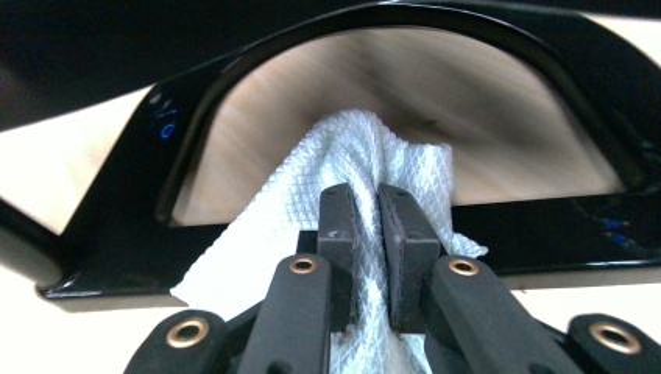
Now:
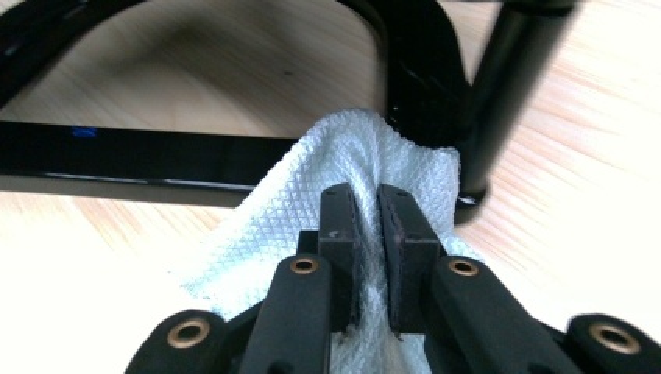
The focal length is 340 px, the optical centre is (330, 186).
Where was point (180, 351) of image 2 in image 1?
on the gripper
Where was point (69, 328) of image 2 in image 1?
out of view
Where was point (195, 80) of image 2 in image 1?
hidden
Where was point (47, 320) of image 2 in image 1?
out of view
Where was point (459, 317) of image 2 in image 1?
on the gripper
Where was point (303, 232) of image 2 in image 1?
on the gripper
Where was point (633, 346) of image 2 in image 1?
on the gripper
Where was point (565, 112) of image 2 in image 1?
out of view
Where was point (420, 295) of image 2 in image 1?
on the gripper
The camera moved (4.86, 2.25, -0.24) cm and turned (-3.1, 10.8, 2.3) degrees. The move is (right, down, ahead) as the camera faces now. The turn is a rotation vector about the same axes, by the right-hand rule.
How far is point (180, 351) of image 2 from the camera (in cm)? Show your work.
Same point in image 1: it moves with the camera, so can't triangulate
Depth ~ 5.3 cm
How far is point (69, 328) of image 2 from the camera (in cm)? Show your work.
Same point in image 1: out of view, so can't triangulate
Depth ~ 11.0 cm
